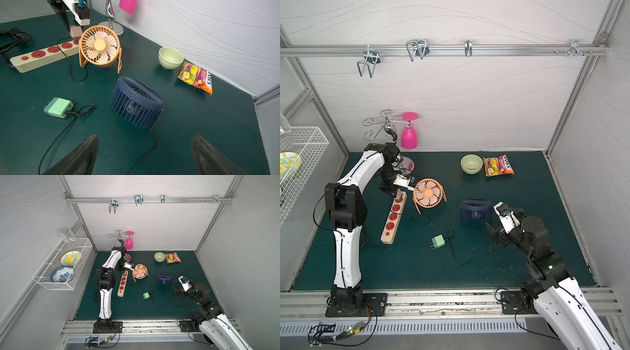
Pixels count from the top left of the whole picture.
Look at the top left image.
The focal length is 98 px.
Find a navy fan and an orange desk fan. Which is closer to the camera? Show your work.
Navy fan: pixel (136, 100), depth ≈ 20.6 cm
Orange desk fan: pixel (99, 45), depth ≈ 35.2 cm
Comparison: 20.6 < 35.2
Closer: navy fan
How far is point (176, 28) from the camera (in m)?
0.531
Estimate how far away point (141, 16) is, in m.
0.593
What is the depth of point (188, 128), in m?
0.324
